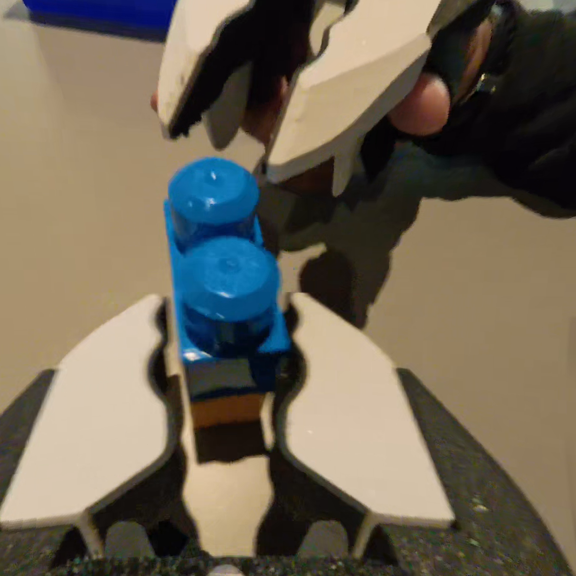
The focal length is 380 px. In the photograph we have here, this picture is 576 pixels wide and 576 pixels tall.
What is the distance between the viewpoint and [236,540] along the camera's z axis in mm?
139

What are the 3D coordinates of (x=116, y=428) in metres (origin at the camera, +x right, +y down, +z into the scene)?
(-0.035, 0.029, 0.070)

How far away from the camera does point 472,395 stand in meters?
0.20

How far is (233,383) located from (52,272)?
0.14 meters

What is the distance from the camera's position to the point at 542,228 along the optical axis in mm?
270

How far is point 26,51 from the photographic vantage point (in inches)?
12.02

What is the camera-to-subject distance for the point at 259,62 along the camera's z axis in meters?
0.15

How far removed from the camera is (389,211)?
0.852ft

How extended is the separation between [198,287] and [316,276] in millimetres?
136

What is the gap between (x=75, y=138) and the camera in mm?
255

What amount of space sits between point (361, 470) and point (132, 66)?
0.35m

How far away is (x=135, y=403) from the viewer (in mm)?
77

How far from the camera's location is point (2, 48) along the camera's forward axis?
11.90 inches

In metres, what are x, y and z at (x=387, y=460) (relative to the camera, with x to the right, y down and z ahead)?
(0.018, 0.033, 0.073)

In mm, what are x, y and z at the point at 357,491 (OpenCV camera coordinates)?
(12, 36, 66)

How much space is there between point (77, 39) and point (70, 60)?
3.2 centimetres
